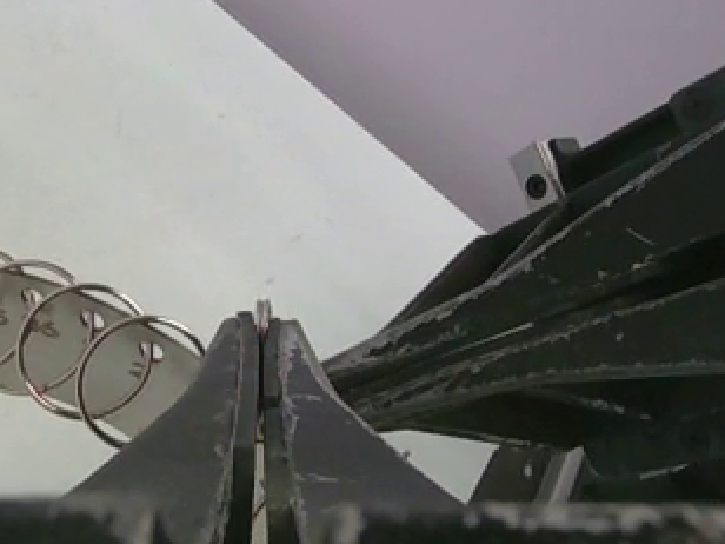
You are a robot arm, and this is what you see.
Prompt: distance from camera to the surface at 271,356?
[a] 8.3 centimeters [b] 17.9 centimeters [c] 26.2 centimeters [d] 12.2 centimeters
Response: [d]

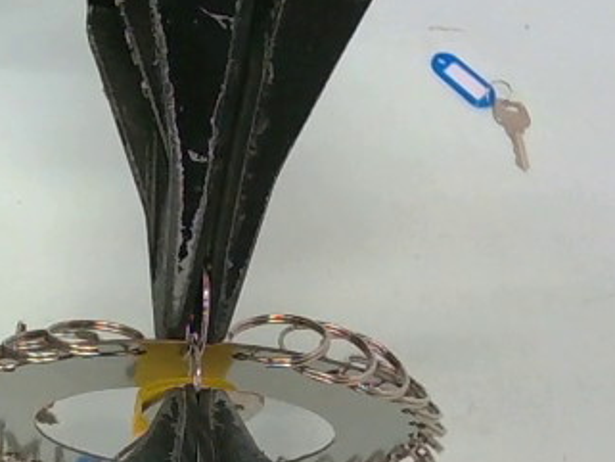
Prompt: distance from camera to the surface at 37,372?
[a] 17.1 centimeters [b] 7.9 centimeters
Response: [a]

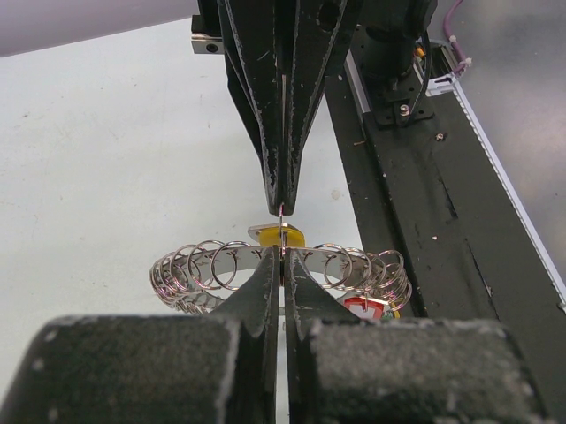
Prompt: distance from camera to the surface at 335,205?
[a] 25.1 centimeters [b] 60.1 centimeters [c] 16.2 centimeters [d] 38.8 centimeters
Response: [d]

